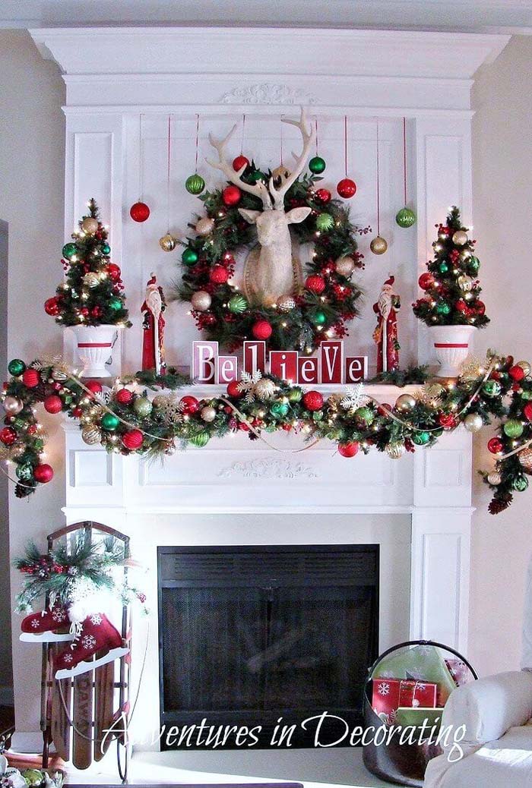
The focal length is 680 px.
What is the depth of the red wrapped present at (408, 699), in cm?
267.4
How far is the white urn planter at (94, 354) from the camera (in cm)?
261.5
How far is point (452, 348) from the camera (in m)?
2.660
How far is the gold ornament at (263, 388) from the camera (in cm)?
246.3
